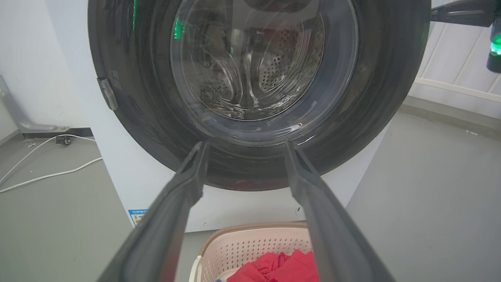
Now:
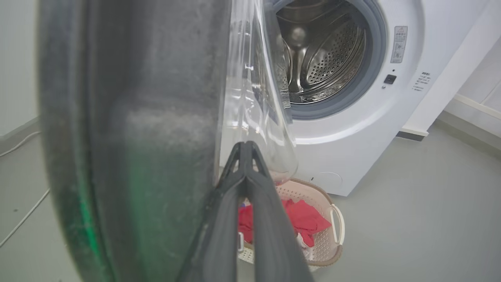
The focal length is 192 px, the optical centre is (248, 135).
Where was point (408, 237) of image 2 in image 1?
[417, 241]
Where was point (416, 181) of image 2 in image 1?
[397, 171]
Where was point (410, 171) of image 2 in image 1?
[387, 160]
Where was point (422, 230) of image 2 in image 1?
[426, 226]
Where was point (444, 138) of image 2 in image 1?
[399, 118]
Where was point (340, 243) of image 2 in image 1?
out of view
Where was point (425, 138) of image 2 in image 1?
hidden
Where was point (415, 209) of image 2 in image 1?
[409, 203]
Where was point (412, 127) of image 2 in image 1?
hidden
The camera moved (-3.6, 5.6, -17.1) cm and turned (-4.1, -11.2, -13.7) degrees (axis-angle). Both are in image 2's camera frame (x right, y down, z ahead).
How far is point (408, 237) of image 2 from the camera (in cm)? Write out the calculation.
Match in image 1: (417, 241)
Lens distortion: too large to triangulate
Depth by eye: about 66.2 cm
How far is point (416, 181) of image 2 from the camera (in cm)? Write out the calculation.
Match in image 1: (397, 171)
Lens distortion: too large to triangulate
Depth by eye: about 89.4 cm
